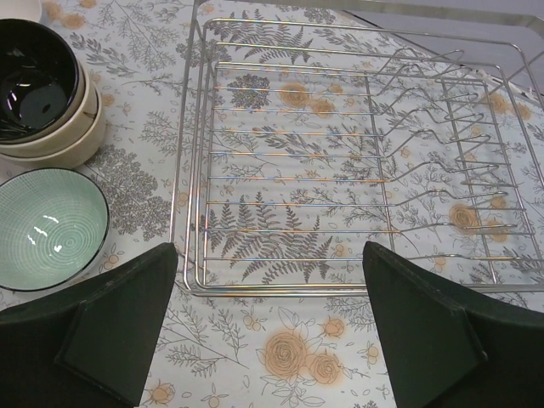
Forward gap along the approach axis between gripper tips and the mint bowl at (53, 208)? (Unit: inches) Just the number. 4.9
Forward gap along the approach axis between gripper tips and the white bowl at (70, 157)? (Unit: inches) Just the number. 6.4
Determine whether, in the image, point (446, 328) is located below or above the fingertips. below
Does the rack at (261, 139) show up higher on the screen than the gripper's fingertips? yes
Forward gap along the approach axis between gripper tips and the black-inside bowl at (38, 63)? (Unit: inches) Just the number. 8.9
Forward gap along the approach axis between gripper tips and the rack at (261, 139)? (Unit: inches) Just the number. 9.7
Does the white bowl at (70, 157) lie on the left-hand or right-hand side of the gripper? left
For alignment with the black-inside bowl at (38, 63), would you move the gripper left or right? left
